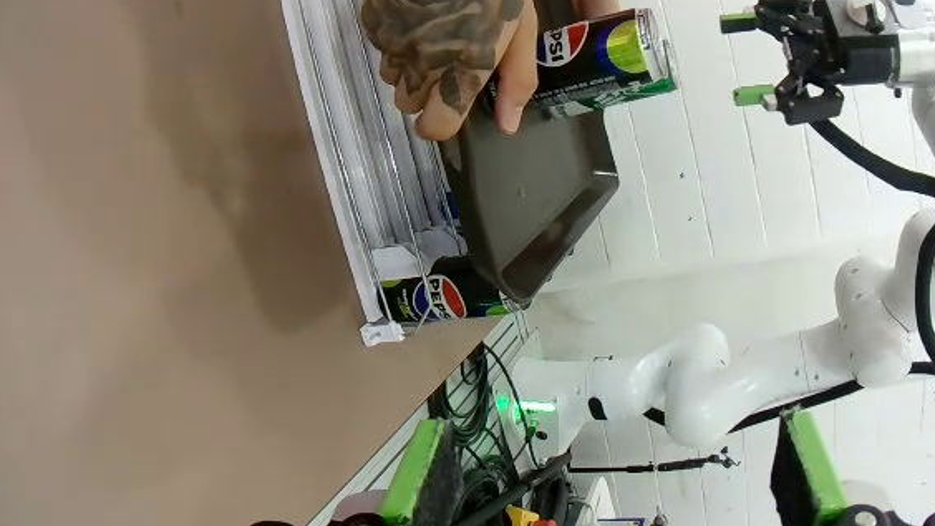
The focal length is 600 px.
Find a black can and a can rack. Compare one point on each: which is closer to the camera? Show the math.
Black can: at (453, 292), depth ≈ 49.9 cm
Can rack: at (387, 185), depth ≈ 57.8 cm
Compare the depths: 49.9 < 57.8
Closer: black can
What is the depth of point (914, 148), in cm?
167.9
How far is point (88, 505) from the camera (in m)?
0.26
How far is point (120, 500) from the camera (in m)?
0.28
